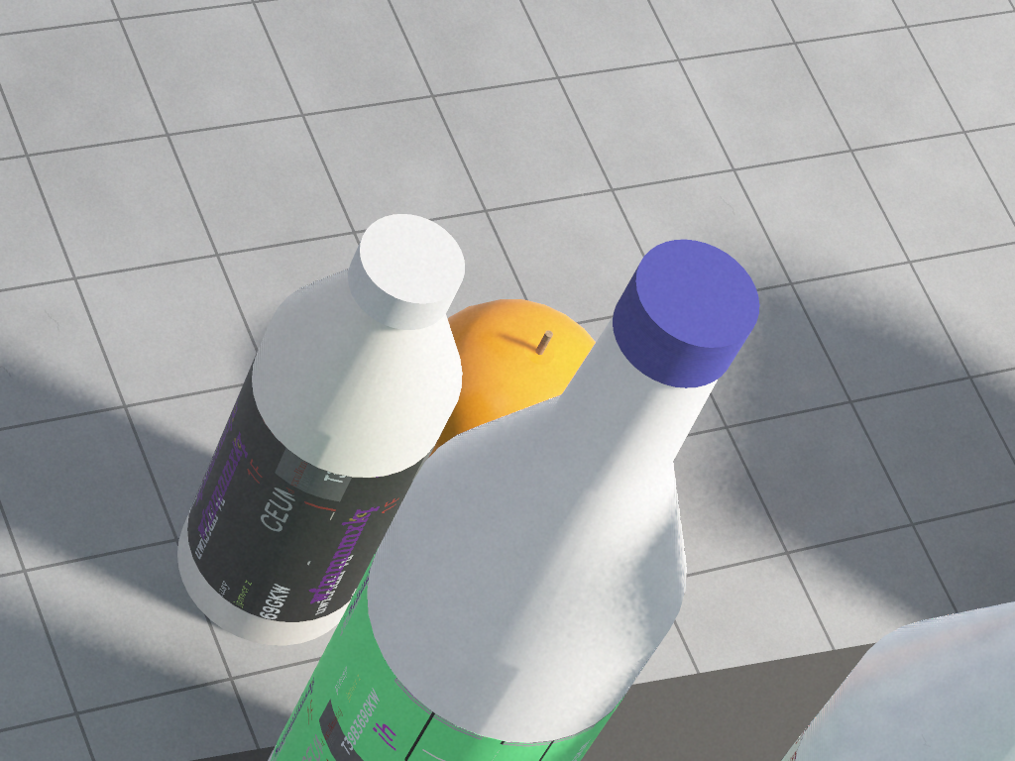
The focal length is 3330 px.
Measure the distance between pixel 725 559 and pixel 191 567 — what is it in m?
0.185

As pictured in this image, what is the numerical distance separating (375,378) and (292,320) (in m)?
0.032

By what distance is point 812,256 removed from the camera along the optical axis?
118.4cm

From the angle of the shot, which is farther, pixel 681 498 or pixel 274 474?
pixel 681 498

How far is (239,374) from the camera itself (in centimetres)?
108.3

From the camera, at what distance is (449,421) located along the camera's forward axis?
1040mm

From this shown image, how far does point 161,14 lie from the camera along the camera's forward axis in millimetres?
1157

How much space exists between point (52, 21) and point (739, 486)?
0.931 feet

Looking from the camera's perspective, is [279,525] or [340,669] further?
[279,525]

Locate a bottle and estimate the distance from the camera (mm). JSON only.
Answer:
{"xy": [326, 437], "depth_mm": 938}

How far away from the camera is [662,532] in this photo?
0.822m

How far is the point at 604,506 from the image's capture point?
2.640ft

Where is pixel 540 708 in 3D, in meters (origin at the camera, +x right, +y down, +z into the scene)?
(0.008, 0.083, 0.846)

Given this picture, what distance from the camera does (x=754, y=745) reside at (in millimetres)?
1063

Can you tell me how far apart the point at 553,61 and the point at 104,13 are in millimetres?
164

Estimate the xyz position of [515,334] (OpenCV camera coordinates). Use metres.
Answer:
(0.003, -0.014, 1.046)

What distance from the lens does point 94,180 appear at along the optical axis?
110.9cm
